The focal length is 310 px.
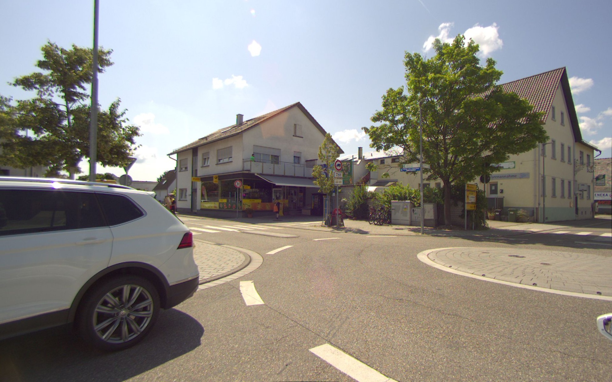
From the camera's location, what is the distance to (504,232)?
15800 mm

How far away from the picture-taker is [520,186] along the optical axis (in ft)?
88.7

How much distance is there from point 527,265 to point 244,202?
21.9 metres

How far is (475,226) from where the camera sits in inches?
721

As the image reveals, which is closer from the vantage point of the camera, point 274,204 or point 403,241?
point 403,241

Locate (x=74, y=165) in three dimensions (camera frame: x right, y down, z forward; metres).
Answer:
(-6.21, -0.71, 8.31)

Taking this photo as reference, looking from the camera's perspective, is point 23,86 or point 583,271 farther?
point 23,86

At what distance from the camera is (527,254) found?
8.05m

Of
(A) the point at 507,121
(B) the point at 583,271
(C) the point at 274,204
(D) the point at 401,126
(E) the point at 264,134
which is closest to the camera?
(B) the point at 583,271

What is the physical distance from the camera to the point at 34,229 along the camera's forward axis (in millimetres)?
2895

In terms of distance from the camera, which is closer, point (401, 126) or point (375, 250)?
point (375, 250)

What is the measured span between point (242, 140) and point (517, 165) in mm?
23810

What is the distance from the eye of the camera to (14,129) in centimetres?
683

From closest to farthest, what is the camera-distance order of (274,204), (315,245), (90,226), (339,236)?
(90,226), (315,245), (339,236), (274,204)

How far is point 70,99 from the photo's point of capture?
771 centimetres

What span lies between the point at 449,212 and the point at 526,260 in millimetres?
12628

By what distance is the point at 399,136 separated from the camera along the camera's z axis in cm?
2128

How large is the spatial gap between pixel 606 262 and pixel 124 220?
954 centimetres

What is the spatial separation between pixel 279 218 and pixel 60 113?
16.5 meters

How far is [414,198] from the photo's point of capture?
2029 cm

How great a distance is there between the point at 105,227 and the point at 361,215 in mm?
22007

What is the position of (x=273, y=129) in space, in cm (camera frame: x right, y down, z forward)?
(-310, -557, 2838)

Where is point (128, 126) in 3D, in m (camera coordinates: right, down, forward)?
(-5.23, -1.86, 9.15)
